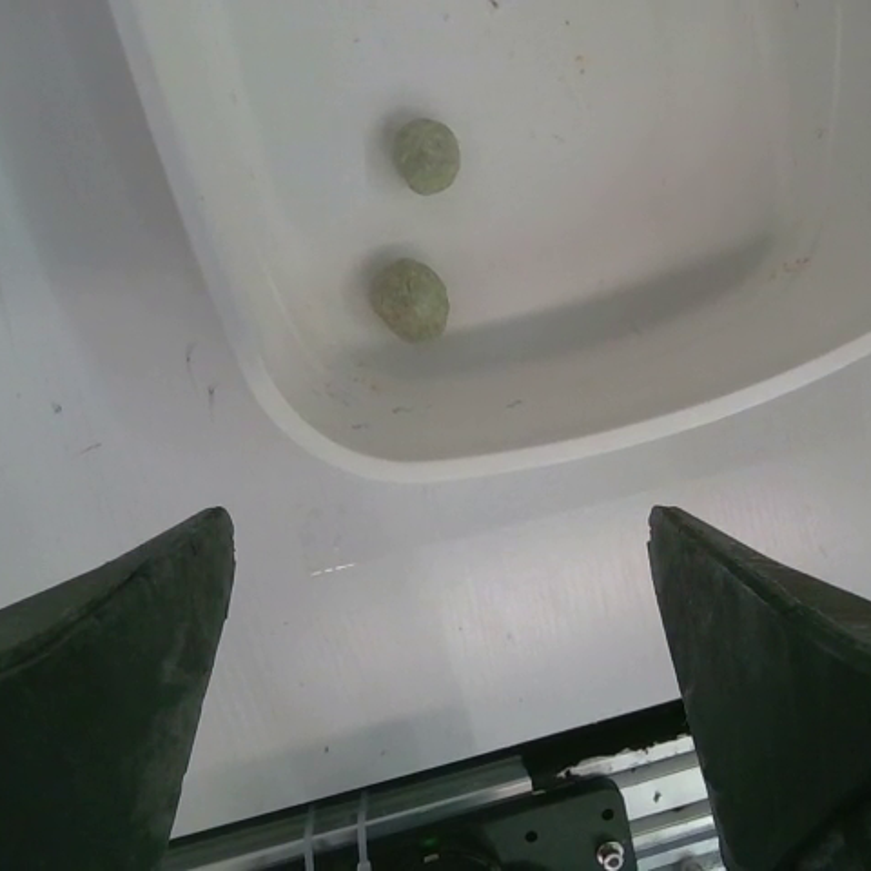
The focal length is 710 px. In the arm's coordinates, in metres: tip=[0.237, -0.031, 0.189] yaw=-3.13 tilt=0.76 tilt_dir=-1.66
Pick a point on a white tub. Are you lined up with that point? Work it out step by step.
White tub: pixel (708, 198)
Spot straight below the gripper: (415, 457)
Gap right in the image ≈ 0.139 m
Gap up in the image ≈ 0.106 m
Image right, in the arm's axes = (cos(yaw), sin(yaw)) = (cos(-3.13), sin(-3.13)) = (-1.000, -0.012)
Image up, in the arm's axes = (-sin(yaw), cos(yaw)) = (0.012, -1.000)
Move = gap right × image right + gap up × image up = 0.139 × (-1.000, -0.012) + 0.106 × (0.012, -1.000) = (-0.138, -0.108) m
New position = tip + move = (0.237, -0.031) + (-0.138, -0.108) = (0.099, -0.139) m
Distance to move = √((-0.138)² + (-0.108)²) = 0.175 m
Lined up (within 0.02 m)? 0.175 ≥ 0.02, so no
